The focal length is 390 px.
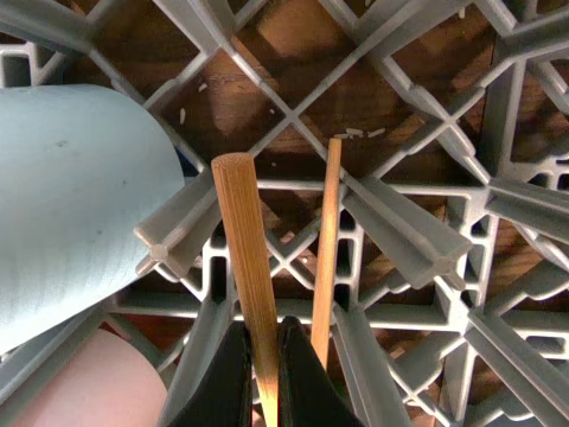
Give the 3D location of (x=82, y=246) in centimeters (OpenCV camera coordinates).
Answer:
(-4.9, 0.8, 9.0)

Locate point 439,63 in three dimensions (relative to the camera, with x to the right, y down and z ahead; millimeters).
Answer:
(57, -55, 146)

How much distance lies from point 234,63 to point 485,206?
105 mm

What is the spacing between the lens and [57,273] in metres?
0.084

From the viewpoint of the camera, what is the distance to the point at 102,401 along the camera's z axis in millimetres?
128

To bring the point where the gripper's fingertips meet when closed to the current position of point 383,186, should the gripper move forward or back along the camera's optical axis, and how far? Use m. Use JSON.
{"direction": "forward", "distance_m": 0.027}

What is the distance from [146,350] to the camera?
0.159 m

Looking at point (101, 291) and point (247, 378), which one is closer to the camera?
point (247, 378)

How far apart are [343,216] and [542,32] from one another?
8.4 cm

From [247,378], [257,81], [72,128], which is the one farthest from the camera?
[257,81]

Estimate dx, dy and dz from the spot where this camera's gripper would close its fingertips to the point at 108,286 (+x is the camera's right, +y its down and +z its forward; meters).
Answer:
(-0.044, -0.013, 0.015)

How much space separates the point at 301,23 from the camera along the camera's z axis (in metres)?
0.146

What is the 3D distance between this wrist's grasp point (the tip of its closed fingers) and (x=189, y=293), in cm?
7.7

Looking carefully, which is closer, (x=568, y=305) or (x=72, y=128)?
(x=72, y=128)

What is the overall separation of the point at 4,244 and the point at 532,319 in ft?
0.574

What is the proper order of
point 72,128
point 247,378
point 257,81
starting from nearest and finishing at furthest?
point 247,378
point 72,128
point 257,81

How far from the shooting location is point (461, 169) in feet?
0.488

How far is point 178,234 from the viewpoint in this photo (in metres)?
0.076

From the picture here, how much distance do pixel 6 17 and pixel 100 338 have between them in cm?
11.3

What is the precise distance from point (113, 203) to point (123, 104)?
0.141 feet

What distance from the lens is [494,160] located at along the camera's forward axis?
141mm

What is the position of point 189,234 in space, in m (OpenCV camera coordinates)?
(-0.020, 0.004, 0.080)

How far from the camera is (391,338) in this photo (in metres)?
0.167

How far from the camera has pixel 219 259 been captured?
0.153 m

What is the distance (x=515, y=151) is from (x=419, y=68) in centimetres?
4.7

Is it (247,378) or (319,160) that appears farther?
(319,160)

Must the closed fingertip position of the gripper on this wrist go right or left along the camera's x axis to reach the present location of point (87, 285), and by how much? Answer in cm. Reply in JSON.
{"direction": "left", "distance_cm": 4.4}
